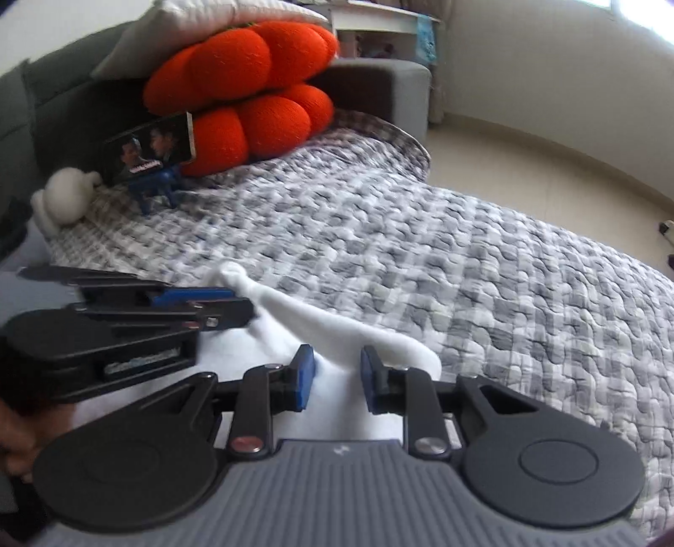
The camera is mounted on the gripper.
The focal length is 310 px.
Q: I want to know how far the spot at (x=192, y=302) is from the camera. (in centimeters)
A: Somewhere near 15.2 centimeters.
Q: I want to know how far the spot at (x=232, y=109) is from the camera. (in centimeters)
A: Somewhere near 44.4 centimeters.
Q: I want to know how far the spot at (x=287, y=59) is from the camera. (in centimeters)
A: Somewhere near 39.6 centimeters.
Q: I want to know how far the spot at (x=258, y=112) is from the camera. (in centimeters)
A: Somewhere near 43.6 centimeters.
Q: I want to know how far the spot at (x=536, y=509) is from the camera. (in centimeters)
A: Somewhere near 3.3 centimeters.
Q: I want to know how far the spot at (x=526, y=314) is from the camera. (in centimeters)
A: Somewhere near 21.7 centimeters.
